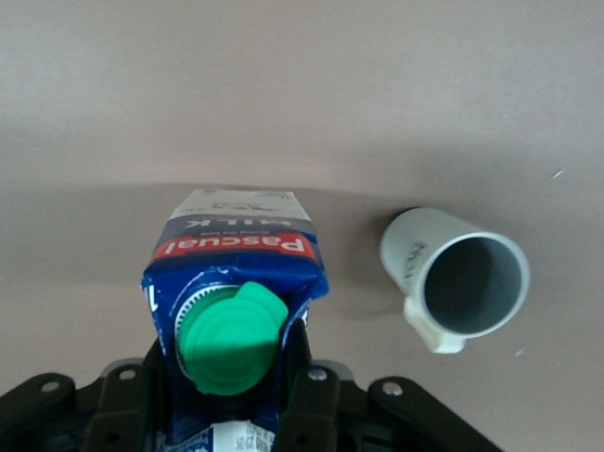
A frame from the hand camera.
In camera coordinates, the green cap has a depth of 12.1 cm.
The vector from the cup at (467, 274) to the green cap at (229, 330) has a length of 31.6 cm.
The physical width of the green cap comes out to 3.3 cm.
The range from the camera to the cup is 37.0 cm.
